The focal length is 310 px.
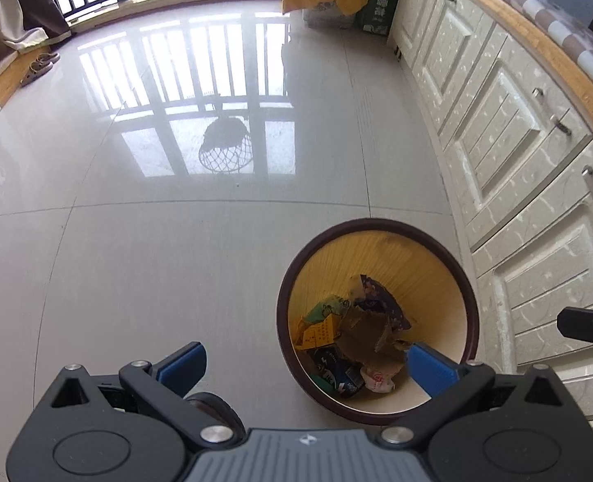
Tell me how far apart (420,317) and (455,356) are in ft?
0.387

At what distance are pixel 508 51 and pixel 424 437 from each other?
25.82 inches

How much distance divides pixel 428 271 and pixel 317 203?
366 mm

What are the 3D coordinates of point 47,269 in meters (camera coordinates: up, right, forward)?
(-0.052, -0.661, 0.610)

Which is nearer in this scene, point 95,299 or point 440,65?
point 95,299

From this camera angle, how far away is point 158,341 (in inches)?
21.76

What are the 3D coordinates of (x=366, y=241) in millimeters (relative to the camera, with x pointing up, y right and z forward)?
(0, 95, 410)

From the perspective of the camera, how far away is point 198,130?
0.824m

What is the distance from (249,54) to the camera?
1.043 meters

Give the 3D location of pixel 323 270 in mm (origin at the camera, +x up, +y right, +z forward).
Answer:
(-43, 39, 443)

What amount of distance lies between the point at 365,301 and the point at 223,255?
323 millimetres

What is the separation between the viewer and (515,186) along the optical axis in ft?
1.427

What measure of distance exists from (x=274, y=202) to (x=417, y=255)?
1.302 ft

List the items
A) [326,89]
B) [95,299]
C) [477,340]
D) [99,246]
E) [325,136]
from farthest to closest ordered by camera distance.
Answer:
[326,89] > [325,136] > [99,246] > [95,299] > [477,340]

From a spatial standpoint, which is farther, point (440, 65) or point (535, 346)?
point (440, 65)

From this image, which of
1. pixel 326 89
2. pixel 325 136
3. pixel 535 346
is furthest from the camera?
pixel 326 89

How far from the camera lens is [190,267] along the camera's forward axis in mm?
631

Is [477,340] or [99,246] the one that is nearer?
[477,340]

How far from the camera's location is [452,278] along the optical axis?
0.365 metres

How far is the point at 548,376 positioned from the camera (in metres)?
0.065

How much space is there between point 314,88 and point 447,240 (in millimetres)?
645

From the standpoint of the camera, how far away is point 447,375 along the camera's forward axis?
9.5 cm

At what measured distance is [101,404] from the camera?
0.061 meters
